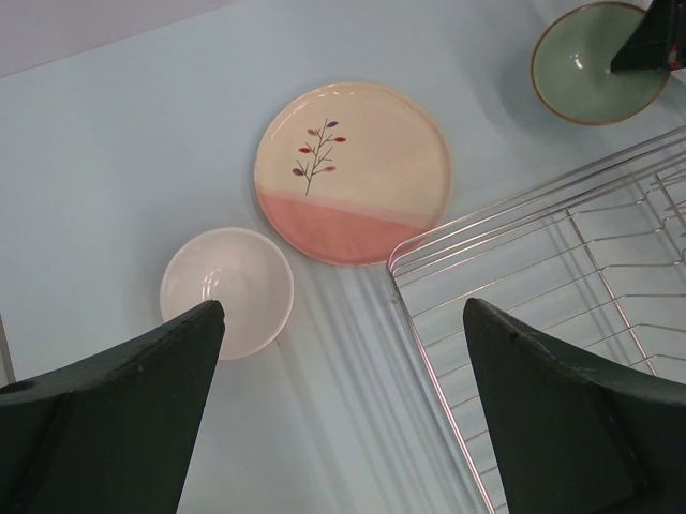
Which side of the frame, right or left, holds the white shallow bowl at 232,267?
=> left
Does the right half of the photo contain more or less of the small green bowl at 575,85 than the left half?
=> more
